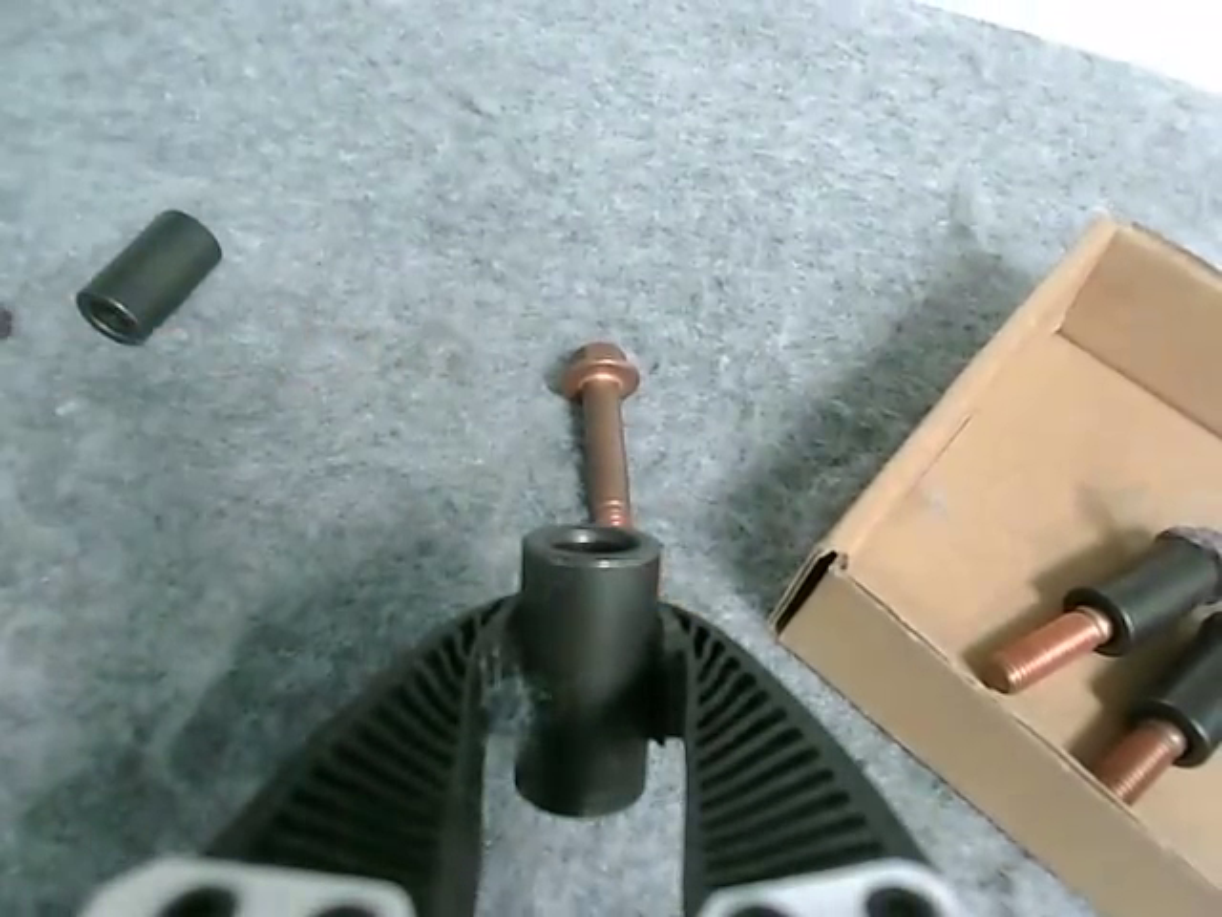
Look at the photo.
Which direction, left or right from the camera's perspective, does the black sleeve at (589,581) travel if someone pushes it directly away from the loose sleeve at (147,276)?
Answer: right
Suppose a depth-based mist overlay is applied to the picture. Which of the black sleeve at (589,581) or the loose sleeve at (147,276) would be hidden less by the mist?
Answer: the black sleeve
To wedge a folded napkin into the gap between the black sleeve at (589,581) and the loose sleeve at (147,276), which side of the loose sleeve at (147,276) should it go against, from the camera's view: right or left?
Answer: right
